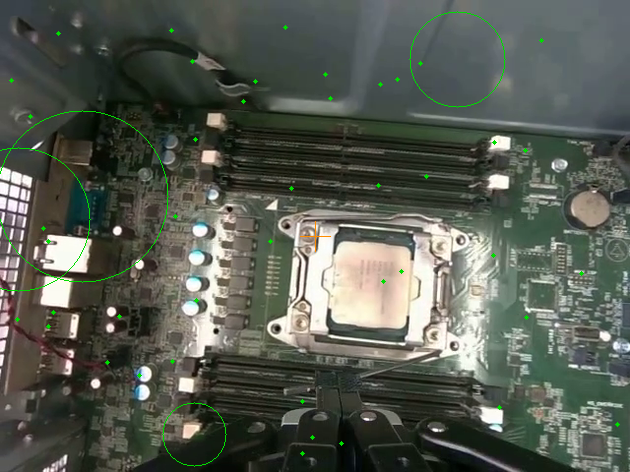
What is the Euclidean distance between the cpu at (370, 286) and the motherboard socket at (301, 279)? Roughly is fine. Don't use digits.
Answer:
Four centimetres.
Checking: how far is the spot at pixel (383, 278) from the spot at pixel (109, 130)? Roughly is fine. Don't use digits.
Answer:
Eighteen centimetres.
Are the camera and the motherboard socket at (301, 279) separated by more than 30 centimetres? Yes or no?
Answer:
No.
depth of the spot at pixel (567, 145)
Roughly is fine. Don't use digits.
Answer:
Twenty-two centimetres.
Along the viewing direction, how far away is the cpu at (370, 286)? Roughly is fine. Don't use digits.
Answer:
Twenty centimetres.
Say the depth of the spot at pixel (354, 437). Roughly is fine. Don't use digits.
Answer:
Ten centimetres.
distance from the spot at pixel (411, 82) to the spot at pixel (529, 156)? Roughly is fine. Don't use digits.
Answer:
Nine centimetres.
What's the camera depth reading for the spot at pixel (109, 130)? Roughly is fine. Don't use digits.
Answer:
Twenty-two centimetres.
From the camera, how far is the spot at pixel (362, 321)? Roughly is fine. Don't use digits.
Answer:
Twenty centimetres.
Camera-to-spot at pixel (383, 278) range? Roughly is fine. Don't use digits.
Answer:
Twenty centimetres.
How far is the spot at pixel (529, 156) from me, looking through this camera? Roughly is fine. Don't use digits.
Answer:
Twenty-two centimetres.
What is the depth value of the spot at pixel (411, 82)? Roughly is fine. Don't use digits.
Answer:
Eighteen centimetres.
